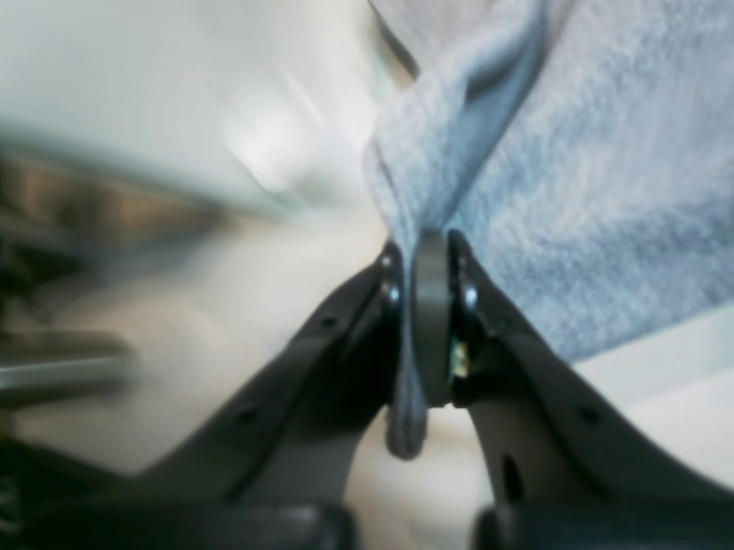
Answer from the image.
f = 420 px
* **camera range to point (x=8, y=379):** 20.8 inches
* **closer one (point (x=131, y=241), point (x=306, y=515)):** point (x=306, y=515)
* **point (x=54, y=114) z-depth:** 10.8 inches
* **measured depth of point (x=314, y=236):** 16.3 inches
* **estimated depth of point (x=238, y=156):** 14.5 inches
* **point (x=343, y=248) distance from lens:** 15.2 inches
* **direct distance point (x=131, y=241)–point (x=343, y=248):** 15.3 inches
